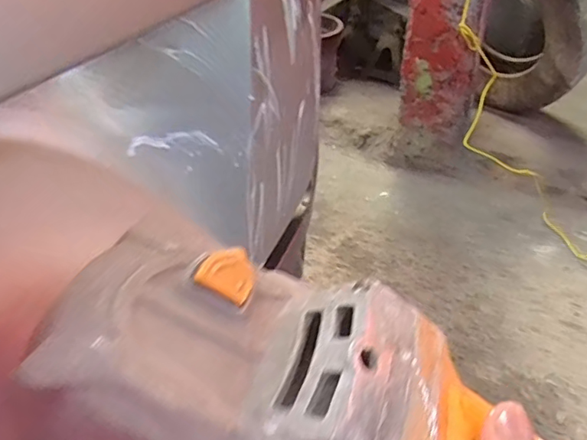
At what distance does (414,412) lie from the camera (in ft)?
0.51

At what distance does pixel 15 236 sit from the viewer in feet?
0.74

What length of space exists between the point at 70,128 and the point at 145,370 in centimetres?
17.6

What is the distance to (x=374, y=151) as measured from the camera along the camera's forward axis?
1.61 metres

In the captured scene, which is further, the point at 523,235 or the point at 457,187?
the point at 457,187

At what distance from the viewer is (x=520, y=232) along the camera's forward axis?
1277mm

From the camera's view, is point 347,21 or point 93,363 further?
point 347,21

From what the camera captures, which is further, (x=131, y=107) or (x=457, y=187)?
(x=457, y=187)

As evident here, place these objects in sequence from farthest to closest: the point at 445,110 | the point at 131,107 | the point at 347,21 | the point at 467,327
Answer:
the point at 347,21 > the point at 445,110 > the point at 467,327 > the point at 131,107

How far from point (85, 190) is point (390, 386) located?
18.3 cm

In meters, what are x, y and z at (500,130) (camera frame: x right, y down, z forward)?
(0.640, -0.278, 1.527)

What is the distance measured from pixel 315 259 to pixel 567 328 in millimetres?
608

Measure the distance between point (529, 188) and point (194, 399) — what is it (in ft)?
4.68

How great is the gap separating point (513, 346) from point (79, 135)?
3.168 feet

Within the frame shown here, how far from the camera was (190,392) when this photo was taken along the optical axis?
15.1cm

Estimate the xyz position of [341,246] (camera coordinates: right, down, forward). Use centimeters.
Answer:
(12.5, 6.9, 130.7)

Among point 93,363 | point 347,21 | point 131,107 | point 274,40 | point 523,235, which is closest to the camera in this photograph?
point 93,363

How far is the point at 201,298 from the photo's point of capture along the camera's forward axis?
0.17 metres

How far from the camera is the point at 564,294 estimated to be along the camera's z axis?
43.23 inches

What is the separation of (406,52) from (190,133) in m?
1.09

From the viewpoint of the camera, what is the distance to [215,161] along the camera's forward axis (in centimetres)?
34.7

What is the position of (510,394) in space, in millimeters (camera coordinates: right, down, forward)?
(418, 339, 931)

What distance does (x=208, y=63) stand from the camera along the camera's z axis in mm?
320
